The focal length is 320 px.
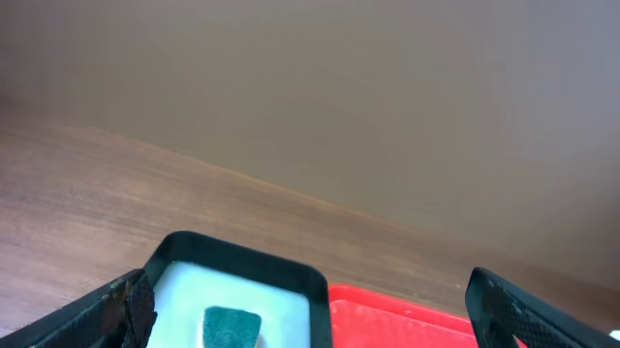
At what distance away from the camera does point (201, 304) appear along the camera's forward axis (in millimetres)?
320

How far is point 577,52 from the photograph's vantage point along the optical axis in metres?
0.547

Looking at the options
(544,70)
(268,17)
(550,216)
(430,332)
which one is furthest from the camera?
(550,216)

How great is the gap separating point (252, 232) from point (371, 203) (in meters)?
0.292

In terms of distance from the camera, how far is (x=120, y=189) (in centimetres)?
44.6

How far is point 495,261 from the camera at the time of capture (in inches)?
26.73

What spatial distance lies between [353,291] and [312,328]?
0.282 ft

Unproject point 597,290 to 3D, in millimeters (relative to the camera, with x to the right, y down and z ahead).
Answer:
(679, 273, 737)

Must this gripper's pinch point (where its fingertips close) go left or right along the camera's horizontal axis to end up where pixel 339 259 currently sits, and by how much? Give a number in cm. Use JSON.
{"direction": "right", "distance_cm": 4.6}

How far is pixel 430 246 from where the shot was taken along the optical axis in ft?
2.066

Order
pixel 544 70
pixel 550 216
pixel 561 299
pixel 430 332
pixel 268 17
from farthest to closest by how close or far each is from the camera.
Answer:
pixel 550 216
pixel 561 299
pixel 544 70
pixel 268 17
pixel 430 332

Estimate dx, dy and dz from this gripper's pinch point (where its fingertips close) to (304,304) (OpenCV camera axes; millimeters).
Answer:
(-6, 118, 273)

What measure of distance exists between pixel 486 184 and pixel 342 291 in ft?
1.409

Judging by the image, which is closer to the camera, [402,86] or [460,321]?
[460,321]

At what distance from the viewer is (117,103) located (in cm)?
57.6

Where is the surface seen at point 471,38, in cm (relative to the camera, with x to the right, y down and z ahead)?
(27.6, -23.6, 53.5)

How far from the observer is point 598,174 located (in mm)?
641

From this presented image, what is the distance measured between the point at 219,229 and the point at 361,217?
1.004 feet

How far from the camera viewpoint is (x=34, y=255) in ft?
1.004

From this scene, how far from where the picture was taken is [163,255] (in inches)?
13.09

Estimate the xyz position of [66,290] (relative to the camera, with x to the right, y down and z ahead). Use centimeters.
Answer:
(-22.4, 10.6, 28.5)

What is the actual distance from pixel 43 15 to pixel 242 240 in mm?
506

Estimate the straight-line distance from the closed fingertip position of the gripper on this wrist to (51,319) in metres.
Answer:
0.061

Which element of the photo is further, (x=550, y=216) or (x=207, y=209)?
(x=550, y=216)

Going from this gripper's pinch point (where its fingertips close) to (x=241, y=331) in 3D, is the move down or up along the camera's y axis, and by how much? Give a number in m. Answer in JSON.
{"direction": "down", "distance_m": 0.105}

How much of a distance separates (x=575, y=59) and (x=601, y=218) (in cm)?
37.0

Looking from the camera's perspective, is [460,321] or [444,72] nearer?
[460,321]
